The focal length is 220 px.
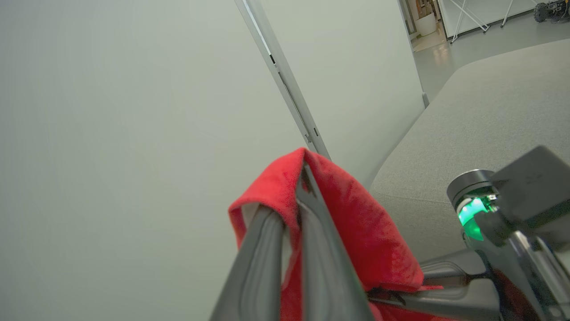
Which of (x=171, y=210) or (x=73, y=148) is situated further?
(x=171, y=210)

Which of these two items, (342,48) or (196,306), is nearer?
(196,306)

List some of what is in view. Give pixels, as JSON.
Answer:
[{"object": "cloth", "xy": [356, 214]}]

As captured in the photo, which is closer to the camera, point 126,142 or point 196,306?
point 126,142

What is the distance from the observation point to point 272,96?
731 mm

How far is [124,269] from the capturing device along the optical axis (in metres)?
0.484

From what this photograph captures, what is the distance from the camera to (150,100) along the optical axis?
1.685 ft

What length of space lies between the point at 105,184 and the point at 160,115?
196mm

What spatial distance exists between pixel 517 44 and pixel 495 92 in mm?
2507

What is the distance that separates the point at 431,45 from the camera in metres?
3.772

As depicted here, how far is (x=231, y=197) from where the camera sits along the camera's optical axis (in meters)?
0.639

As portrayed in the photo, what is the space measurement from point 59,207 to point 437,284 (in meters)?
0.627

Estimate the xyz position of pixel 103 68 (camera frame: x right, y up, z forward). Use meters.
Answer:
(-0.397, 0.185, 0.457)

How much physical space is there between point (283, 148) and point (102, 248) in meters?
0.545

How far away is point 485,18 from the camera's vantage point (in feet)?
9.687

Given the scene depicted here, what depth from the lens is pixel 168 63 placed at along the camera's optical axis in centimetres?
53.4

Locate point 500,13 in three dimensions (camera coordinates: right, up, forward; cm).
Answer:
(300.2, 194.9, 281.3)

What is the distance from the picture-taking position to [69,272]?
42.4cm
